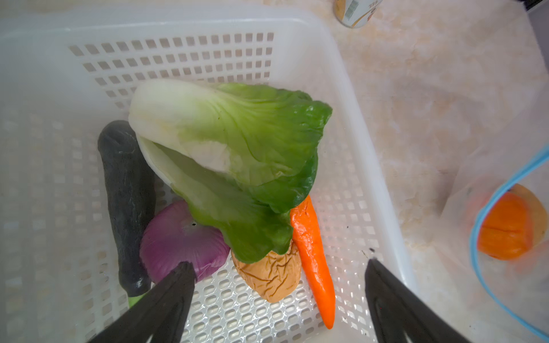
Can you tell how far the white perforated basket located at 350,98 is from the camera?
16.9 centimetres
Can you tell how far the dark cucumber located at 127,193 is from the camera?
17.7 centimetres
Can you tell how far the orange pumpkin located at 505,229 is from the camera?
20.9 centimetres
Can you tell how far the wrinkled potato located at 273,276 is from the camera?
17.3 centimetres
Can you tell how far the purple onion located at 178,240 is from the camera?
15.3 centimetres
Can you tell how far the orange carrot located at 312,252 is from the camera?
20.3 centimetres
